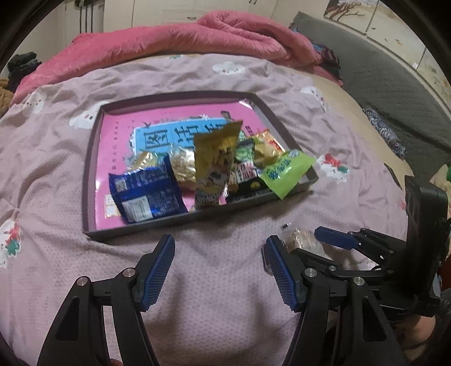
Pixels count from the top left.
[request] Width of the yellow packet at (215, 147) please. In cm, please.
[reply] around 3.0 centimeters
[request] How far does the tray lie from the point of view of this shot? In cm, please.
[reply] around 21.9 centimeters
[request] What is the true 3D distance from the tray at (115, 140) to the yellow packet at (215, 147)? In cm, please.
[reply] around 19.1 centimeters
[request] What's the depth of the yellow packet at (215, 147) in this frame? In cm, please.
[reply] around 12.2 centimeters
